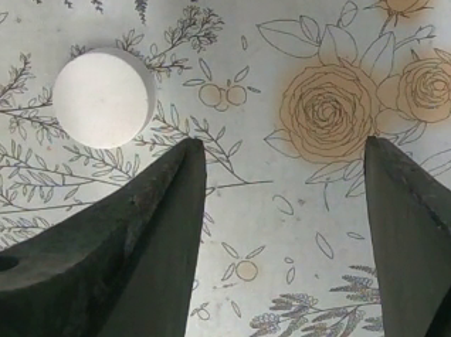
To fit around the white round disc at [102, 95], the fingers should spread 4.0 centimetres.
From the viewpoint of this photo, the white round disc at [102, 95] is 24.0 centimetres away.
